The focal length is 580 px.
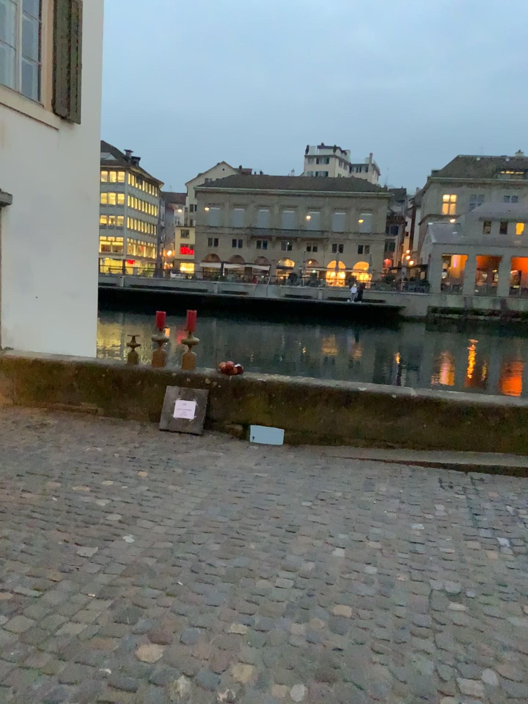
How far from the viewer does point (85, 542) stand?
3.12 meters

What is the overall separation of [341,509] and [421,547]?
685 millimetres

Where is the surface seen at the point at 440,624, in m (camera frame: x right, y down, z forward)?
(0.75, 1.19, 2.47)

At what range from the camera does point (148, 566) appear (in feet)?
9.40

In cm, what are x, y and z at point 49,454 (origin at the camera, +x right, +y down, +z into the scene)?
(-171, 88, 467)

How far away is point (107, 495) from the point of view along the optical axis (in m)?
3.84

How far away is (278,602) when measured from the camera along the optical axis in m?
2.58

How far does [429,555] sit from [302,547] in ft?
2.25

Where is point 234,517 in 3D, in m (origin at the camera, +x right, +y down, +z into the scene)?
(-0.18, 1.06, 3.59)

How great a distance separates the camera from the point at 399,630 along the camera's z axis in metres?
2.41

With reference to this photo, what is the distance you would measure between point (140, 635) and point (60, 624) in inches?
13.4

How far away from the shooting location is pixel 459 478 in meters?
4.86

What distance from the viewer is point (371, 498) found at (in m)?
4.11

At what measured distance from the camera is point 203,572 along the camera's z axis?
2828 mm

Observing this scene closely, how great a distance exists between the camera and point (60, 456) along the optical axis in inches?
181
